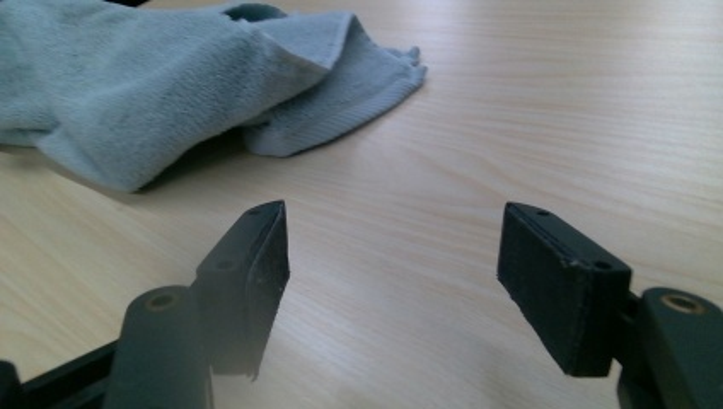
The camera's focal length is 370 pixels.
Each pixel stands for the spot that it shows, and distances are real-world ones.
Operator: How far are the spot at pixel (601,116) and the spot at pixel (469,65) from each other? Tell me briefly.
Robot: ~0.097 meters
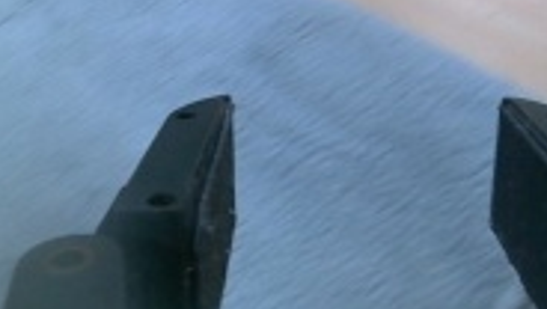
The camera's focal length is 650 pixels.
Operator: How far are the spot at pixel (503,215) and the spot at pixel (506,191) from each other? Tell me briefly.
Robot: ~0.004 meters
